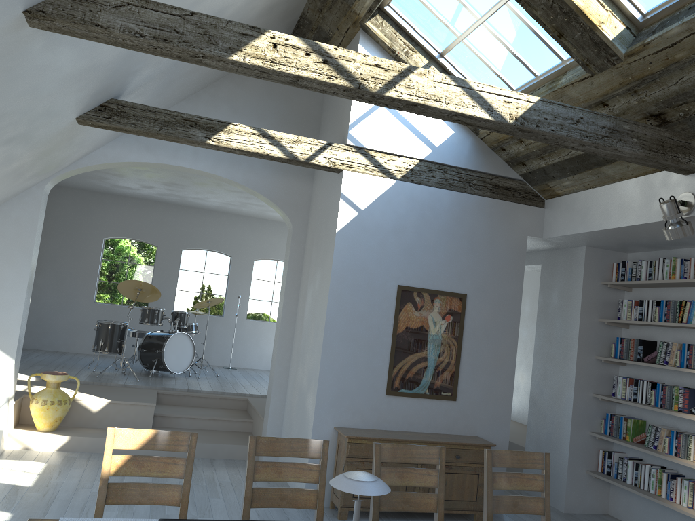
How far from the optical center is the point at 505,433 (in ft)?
19.7

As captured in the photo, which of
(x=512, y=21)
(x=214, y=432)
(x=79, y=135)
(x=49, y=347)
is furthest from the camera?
(x=49, y=347)

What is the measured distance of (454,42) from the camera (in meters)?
5.58

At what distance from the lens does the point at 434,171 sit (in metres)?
5.96

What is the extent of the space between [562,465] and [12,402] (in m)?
5.67

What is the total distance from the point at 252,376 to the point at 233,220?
315 centimetres

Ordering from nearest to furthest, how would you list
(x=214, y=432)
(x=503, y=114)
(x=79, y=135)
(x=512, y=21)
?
(x=503, y=114)
(x=512, y=21)
(x=79, y=135)
(x=214, y=432)

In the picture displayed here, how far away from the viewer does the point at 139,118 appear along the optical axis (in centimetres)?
517

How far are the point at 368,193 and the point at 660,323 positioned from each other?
298cm

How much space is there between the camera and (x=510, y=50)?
205 inches

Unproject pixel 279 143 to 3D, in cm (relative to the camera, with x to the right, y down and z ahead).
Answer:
(-62, -107, 552)

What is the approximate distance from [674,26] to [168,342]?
7.52 meters

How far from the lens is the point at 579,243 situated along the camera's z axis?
6.28m

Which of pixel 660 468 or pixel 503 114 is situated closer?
pixel 503 114

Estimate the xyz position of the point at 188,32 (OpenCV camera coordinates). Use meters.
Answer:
(-0.89, -1.28, 3.37)

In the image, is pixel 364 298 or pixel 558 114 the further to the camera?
pixel 364 298

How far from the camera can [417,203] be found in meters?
5.87

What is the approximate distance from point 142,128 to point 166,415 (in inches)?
143

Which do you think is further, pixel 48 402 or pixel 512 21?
pixel 48 402

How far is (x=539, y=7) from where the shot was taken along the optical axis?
4.23 meters

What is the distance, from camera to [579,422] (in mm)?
6269

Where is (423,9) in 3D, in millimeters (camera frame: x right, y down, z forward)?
(689, -2290, 5481)

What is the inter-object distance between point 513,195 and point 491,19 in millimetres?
1853
